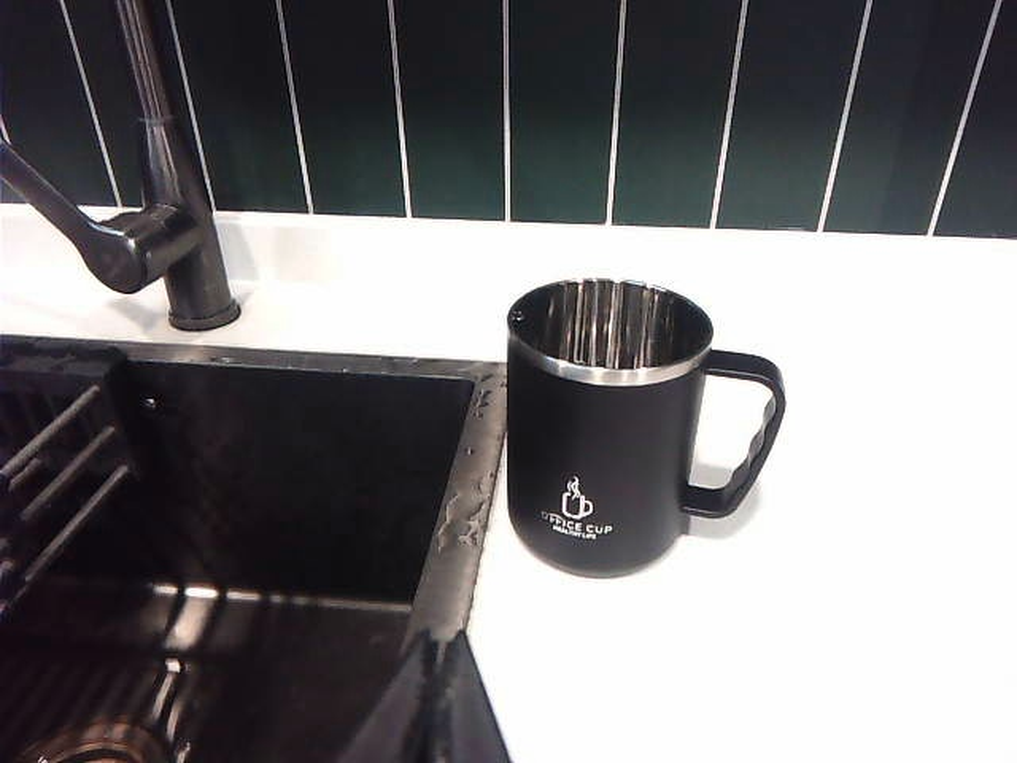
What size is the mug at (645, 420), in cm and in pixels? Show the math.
Actual size ≈ 12.3 cm
Opposite edges: (644, 565), (647, 287)
Apparent size = √((647 − 644)² + (565 − 287)²) = 278 px
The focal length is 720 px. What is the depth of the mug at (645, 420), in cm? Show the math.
Distance = focal length × actual size / apparent size = 720 × 12.3 / 278 = 31.9 cm
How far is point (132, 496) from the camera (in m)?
0.522
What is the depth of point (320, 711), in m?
0.483
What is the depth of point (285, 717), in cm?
48.1
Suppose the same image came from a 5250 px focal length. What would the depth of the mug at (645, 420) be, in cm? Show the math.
Distance = focal length × actual size / apparent size = 5250 × 12.3 / 278 = 232.3 cm
